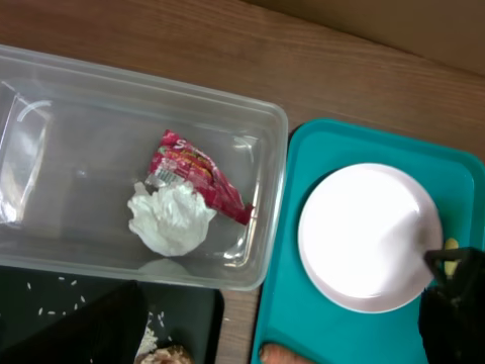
Vertically in the frame, which direction is the red wrapper from the white bowl at (370, 223): down or up? Return JSON.
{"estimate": "up"}
Seen from the wrist camera, is moving the white bowl at (370, 223) toward the red wrapper a move to the right or to the left? Return JSON.
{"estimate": "left"}
